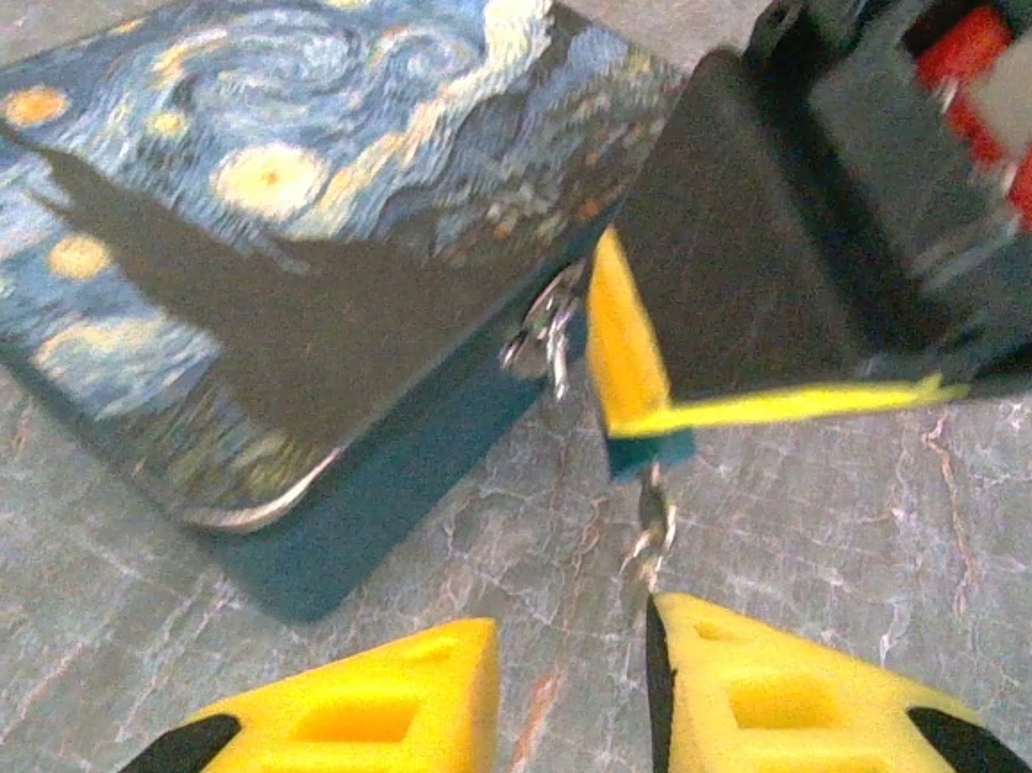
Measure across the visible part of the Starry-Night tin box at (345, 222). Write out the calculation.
Real size ≈ 14.1 cm
Edge pixels: (127, 23), (534, 395)
Size in pixels = √((534 − 127)² + (395 − 23)²) = 551 px
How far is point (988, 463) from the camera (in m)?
0.242
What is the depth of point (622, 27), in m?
0.351
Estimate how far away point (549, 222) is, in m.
0.162
